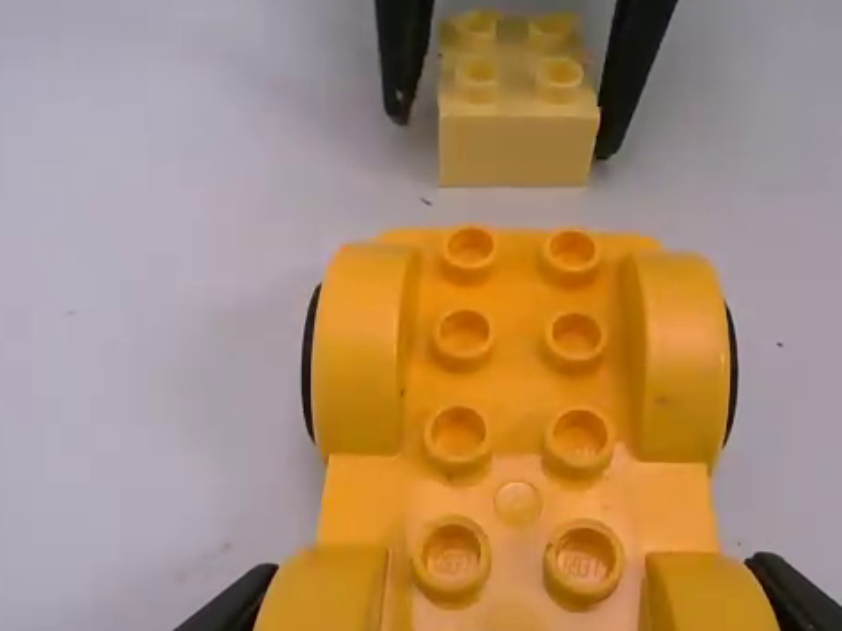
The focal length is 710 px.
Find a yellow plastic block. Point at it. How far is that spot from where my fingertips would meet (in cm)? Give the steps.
Where the fingertips would meet: pixel (514, 601), depth: about 9.5 cm
Yellow plastic block: pixel (517, 98), depth: about 13.8 cm
Forward = object depth - fingertip depth = 13.8 - 9.5 = 4.3 cm
Right of the fingertips: about 0.1 cm
Down from the fingertips: about -8.3 cm
Straight-line distance = sqrt(forward^2 + right^2 + down^2) = sqrt(4.3^2 + 0.1^2 + (-8.3)^2) = 9.3 cm
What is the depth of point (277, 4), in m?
0.18
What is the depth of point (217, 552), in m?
0.10
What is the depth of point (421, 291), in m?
0.11
